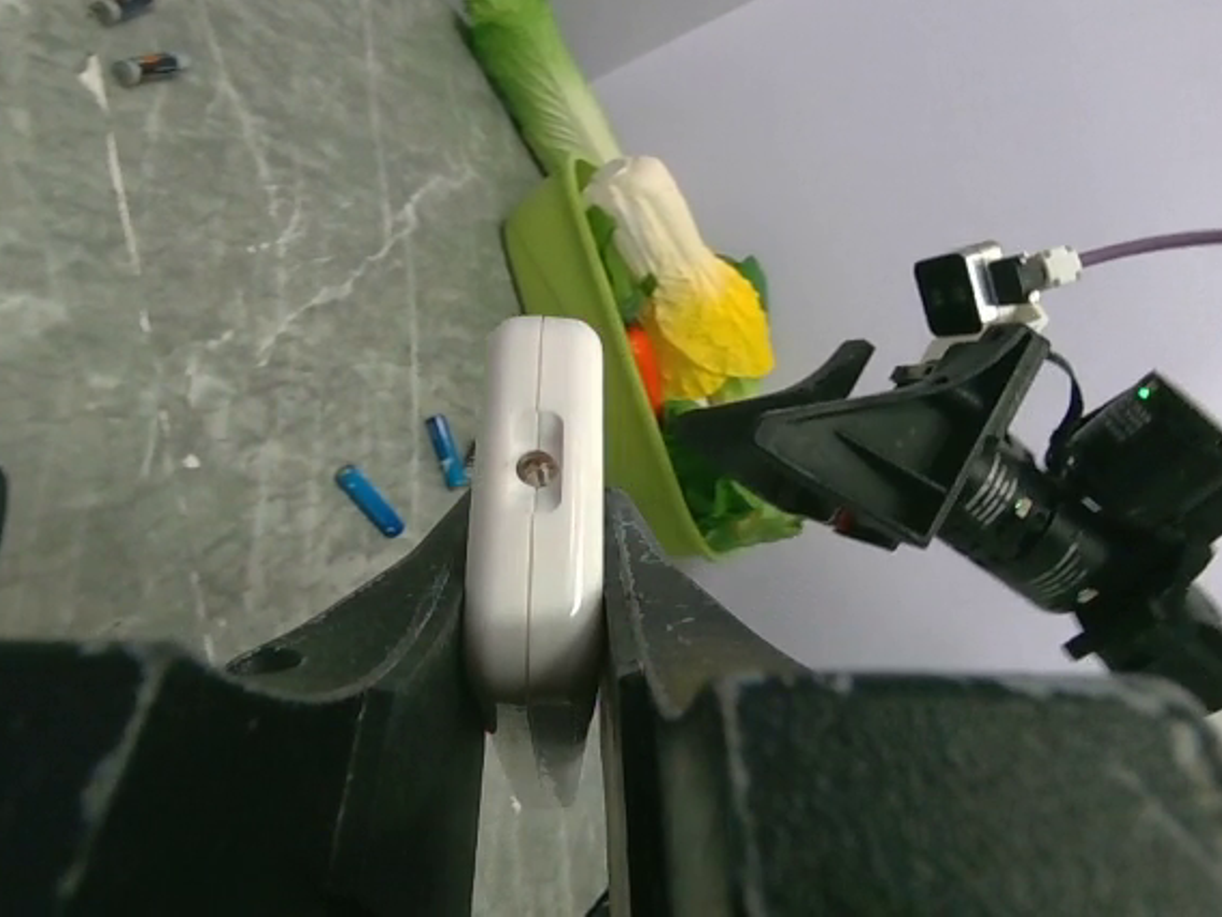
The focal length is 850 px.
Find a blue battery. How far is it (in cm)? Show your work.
Position in the image: (351, 481)
Opposite edges: (340, 468), (400, 533)
Size in the image = √((400 - 340)² + (533 - 468)²) = 88 px
Actual size ≈ 4.4 cm
Distance from the camera = focal length × actual size / size in the image = 850 × 4.4 / 88 = 42.5 cm
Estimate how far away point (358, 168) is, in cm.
51.4
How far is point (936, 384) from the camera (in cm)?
34.0
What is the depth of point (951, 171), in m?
0.819
